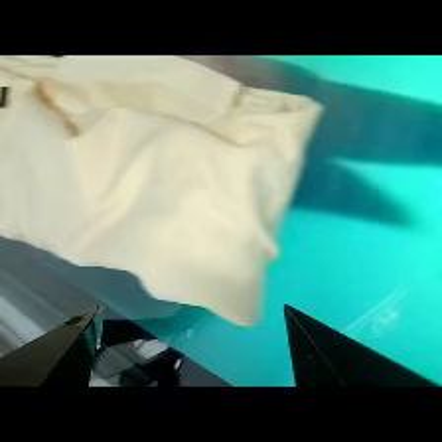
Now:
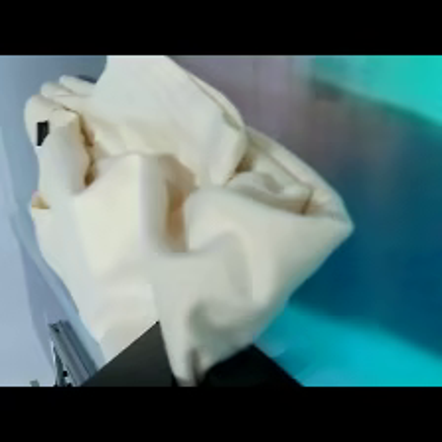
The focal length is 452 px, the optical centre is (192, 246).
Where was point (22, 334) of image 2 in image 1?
out of view
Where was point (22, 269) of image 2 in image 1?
out of view
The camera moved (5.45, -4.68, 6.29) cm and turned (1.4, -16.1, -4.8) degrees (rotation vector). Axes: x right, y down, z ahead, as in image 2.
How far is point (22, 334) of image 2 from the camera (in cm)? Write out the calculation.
In image 1: out of view, so can't triangulate
Estimated depth ≈ 108.4 cm
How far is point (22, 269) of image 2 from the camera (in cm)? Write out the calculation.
In image 1: out of view, so can't triangulate
Estimated depth ≈ 104.9 cm
